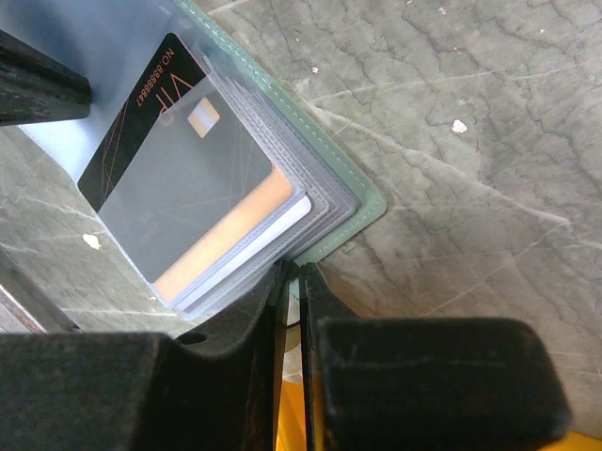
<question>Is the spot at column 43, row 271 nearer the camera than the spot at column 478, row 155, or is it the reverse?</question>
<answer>The spot at column 478, row 155</answer>
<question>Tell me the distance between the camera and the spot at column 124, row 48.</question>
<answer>12.5 centimetres</answer>
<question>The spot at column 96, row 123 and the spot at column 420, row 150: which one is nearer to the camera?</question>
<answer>The spot at column 420, row 150</answer>
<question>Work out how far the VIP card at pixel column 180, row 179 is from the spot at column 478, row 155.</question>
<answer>10.1 centimetres</answer>
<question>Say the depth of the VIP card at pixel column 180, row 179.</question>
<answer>13.3 centimetres</answer>
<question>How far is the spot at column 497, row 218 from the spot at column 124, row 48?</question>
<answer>13.8 centimetres</answer>
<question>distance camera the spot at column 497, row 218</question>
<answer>12.1 centimetres</answer>
